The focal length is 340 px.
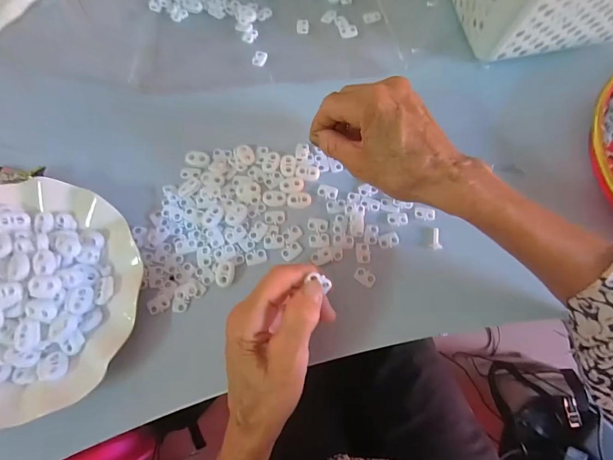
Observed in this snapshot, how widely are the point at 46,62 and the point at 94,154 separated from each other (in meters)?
0.11

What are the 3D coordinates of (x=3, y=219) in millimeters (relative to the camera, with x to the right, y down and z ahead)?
(-244, -8, 272)

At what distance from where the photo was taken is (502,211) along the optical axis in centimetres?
21.7

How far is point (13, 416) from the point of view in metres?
0.24

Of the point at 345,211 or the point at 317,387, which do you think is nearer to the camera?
the point at 345,211

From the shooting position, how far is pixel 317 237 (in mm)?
305

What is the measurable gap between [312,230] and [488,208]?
0.471 ft

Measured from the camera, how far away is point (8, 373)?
9.82 inches

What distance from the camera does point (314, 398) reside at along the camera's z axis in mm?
476

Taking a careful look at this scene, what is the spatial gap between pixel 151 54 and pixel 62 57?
0.277 feet

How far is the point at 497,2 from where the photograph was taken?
30.1 cm

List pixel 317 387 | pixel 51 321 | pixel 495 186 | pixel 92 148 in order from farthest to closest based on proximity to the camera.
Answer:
1. pixel 317 387
2. pixel 92 148
3. pixel 51 321
4. pixel 495 186

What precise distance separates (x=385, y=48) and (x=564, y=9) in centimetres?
15.3

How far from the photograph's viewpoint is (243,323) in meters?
0.22

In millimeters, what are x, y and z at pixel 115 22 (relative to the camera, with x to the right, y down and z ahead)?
(-200, -216, 353)

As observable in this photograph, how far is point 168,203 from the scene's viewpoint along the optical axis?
1.004 ft

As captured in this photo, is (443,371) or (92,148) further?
(443,371)

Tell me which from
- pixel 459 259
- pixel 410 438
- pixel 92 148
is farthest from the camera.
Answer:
pixel 410 438

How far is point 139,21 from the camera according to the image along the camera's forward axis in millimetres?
356

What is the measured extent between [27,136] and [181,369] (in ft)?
0.88

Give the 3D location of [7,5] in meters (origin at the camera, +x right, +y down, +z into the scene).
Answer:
(-0.311, -0.234, 0.353)

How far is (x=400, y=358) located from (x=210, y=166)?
0.31m

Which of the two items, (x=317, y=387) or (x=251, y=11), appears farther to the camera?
(x=317, y=387)
